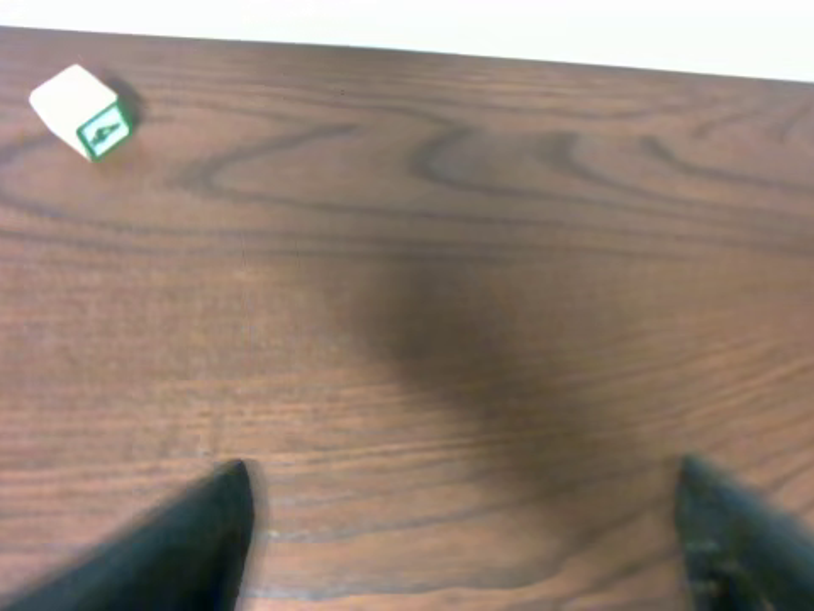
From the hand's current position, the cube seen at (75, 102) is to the left.
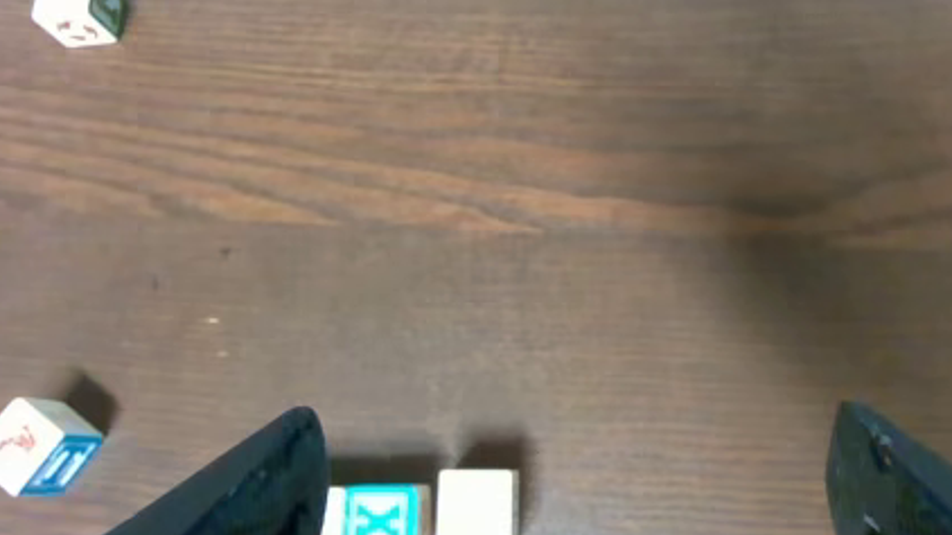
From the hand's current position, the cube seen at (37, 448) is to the left.
